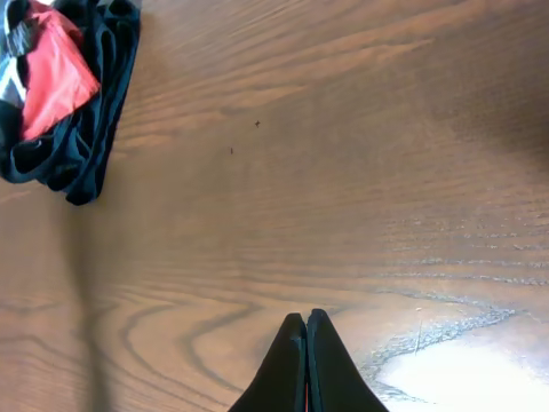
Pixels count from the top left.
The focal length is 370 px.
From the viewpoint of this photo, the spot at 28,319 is 61.2 cm away.
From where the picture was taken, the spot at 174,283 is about 39.4 cm away.
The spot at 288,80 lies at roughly 32.4 cm from the camera.
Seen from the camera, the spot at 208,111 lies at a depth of 38.9 cm.
